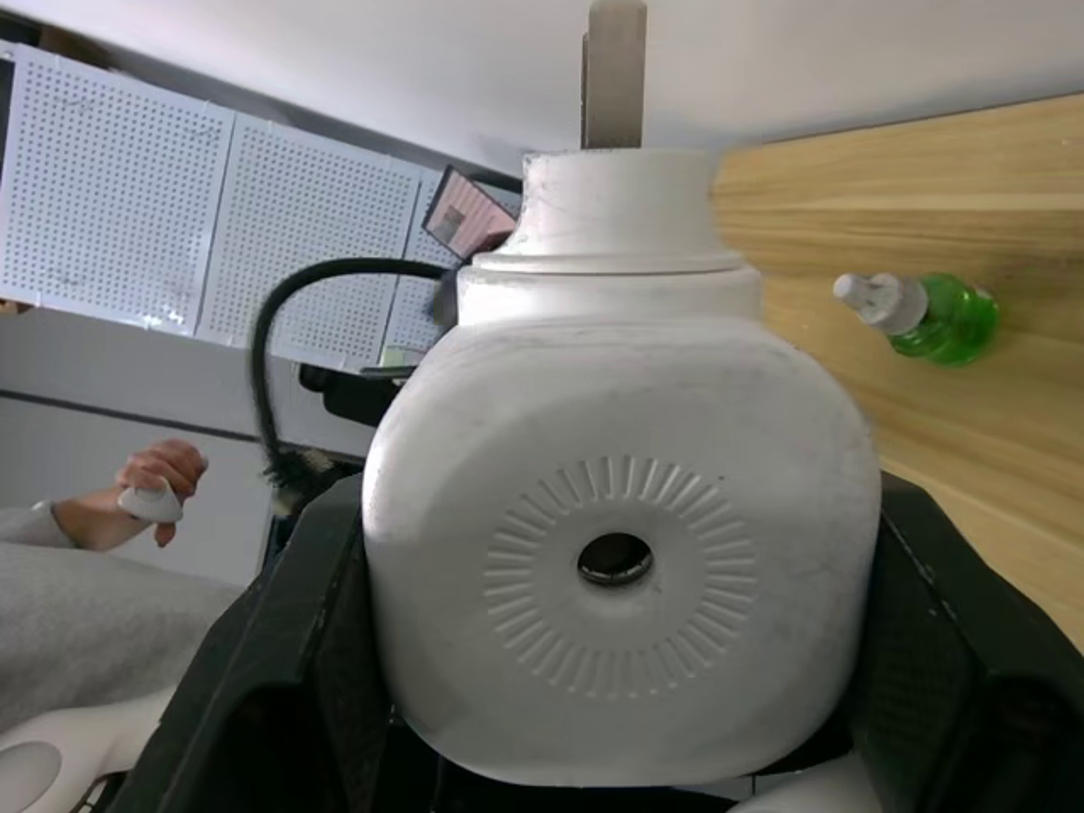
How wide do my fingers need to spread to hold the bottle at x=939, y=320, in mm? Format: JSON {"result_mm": 39}
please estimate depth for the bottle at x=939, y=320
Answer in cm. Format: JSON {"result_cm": 32}
